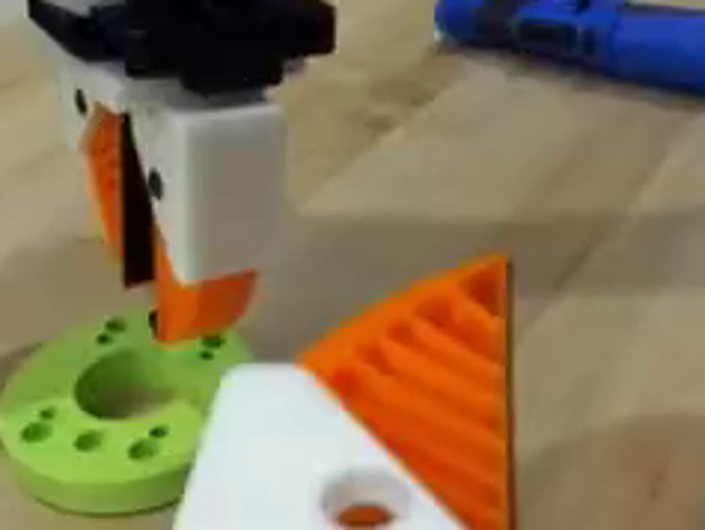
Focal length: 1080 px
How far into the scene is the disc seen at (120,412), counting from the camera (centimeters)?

About 41.3 centimeters.

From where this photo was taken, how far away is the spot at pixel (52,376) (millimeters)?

About 403 millimeters.

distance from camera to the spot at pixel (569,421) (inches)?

About 15.6 inches.

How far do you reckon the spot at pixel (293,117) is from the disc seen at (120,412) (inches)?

About 9.1 inches.

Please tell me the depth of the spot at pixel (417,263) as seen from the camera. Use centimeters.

About 47.9 centimeters.

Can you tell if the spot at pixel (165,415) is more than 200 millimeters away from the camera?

Yes.

